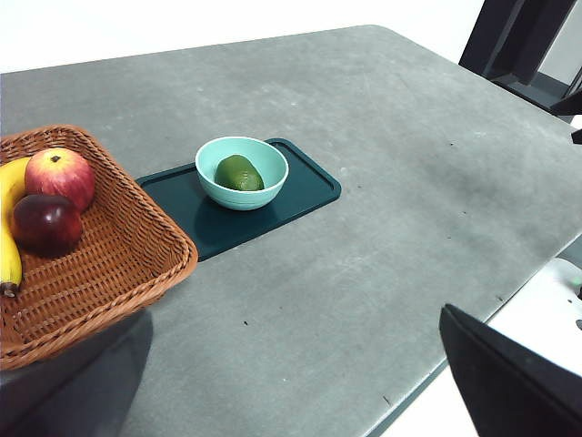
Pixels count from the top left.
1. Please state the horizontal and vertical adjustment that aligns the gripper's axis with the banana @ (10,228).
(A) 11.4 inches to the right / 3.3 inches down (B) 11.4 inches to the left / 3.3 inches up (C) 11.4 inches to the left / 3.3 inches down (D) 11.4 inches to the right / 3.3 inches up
(C) 11.4 inches to the left / 3.3 inches down
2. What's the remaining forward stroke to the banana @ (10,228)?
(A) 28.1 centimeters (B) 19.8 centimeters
(A) 28.1 centimeters
